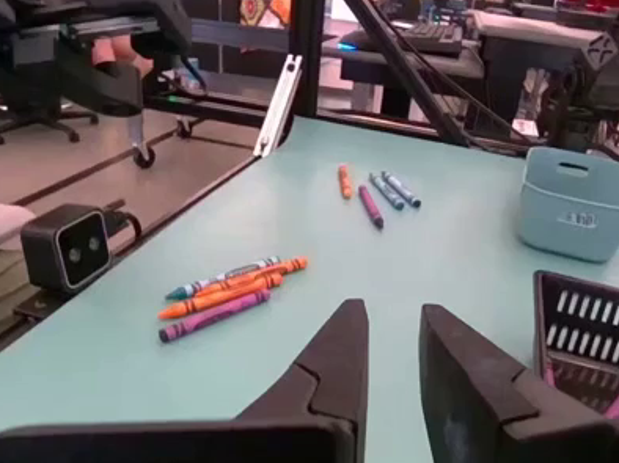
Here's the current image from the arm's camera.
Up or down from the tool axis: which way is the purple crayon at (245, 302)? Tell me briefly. It's down.
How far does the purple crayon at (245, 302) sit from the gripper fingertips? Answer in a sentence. The Euclidean distance from the gripper fingertips to the purple crayon at (245, 302) is 24.7 centimetres.
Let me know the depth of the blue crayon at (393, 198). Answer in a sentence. The blue crayon at (393, 198) appears at a camera distance of 53.0 centimetres.
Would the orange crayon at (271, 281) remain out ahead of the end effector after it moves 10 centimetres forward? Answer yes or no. yes
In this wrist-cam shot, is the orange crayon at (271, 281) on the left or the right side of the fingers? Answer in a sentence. The orange crayon at (271, 281) is positioned to the gripper's left.
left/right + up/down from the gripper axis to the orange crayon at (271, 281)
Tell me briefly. Move 6.8 centimetres to the left and 10.3 centimetres down.
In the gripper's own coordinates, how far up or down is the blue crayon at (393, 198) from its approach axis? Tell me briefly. Move 9.1 centimetres down.
